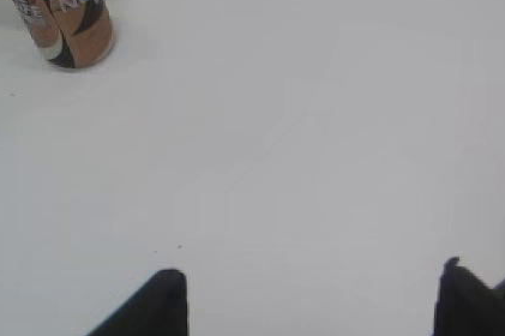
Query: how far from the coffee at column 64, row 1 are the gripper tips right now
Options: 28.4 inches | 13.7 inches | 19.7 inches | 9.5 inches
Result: 13.7 inches
